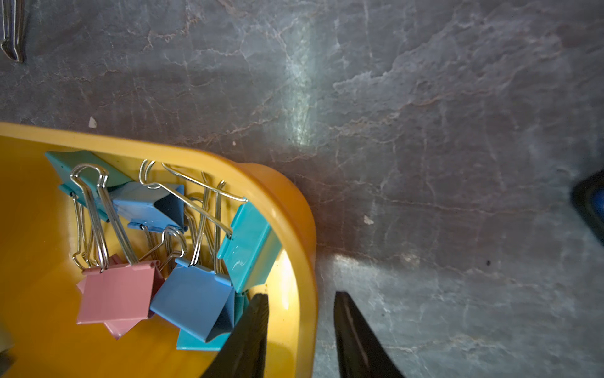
the blue clip seen at (248,252) distance from fingertips: 38 millimetres.
